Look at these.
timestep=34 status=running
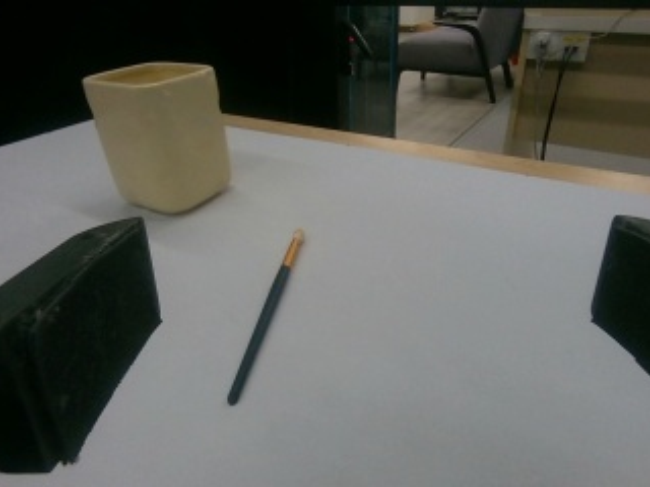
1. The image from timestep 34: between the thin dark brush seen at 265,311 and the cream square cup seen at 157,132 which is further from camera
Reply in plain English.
Given the thin dark brush seen at 265,311 and the cream square cup seen at 157,132, the farther one from the lens is the cream square cup.
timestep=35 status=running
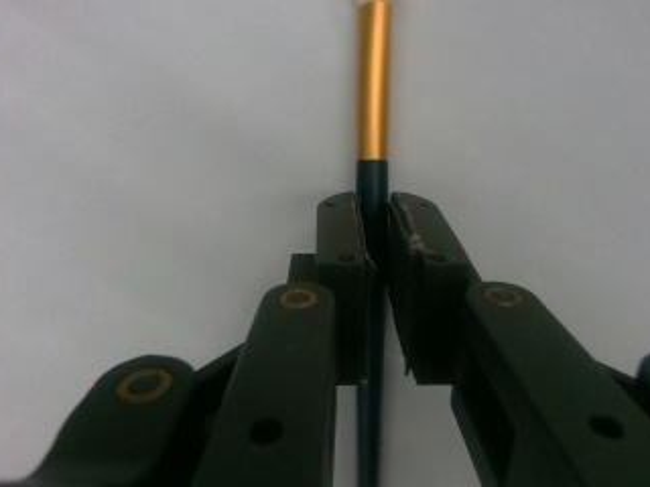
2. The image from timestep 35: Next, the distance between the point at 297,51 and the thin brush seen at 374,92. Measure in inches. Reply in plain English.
The estimated distance from the thin brush seen at 374,92 to the point at 297,51 is 0.8 inches.
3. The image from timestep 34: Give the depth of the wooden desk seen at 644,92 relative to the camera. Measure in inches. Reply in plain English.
Looking through the camera, the wooden desk seen at 644,92 is about 50.2 inches away.
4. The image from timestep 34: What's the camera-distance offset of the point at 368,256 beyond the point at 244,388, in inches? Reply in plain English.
Behind the point at 244,388, at a greater camera distance, sits the point at 368,256, by 3.7 inches.
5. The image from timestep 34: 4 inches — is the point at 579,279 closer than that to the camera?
no
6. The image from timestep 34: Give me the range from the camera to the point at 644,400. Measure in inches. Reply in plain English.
The z-distance from the camera to the point at 644,400 is 7.7 inches.
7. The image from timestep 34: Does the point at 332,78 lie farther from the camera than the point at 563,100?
yes
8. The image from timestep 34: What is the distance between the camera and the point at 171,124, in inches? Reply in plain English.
The distance between the lens and the point at 171,124 is 13.7 inches.
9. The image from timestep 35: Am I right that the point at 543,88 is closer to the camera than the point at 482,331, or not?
no
